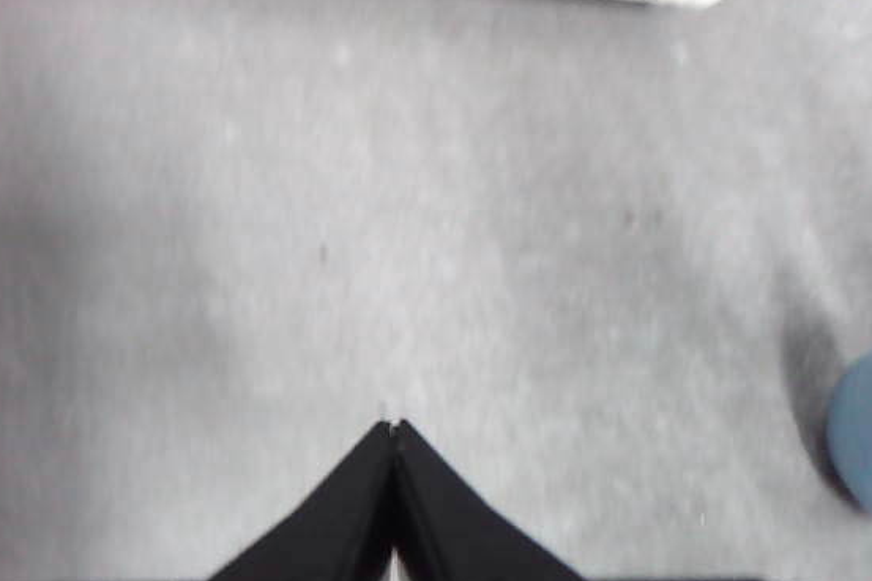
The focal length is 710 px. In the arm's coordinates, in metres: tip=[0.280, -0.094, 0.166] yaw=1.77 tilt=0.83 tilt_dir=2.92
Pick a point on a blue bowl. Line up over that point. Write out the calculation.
Blue bowl: at (855, 428)
Going straight down, the gripper lands at: (216, 518)
Offset right in the picture ≈ 0.335 m
Offset up in the picture ≈ 0.056 m
Picture right, in the arm's axes = (cos(yaw), sin(yaw)) = (cos(1.77), sin(1.77)) = (-0.198, 0.980)
Picture up, in the arm's axes = (-sin(yaw), cos(yaw)) = (-0.980, -0.198)
Move = offset right × picture right + offset up × picture up = 0.335 × (-0.198, 0.980) + 0.056 × (-0.980, -0.198) = (-0.121, 0.317) m
Target = tip + move = (0.280, -0.094) + (-0.121, 0.317) = (0.159, 0.223) m
Length of the move = √((-0.121)² + 0.317²) = 0.339 m
Lined up already (within 0.02 m)? 0.339 ≥ 0.02, so no
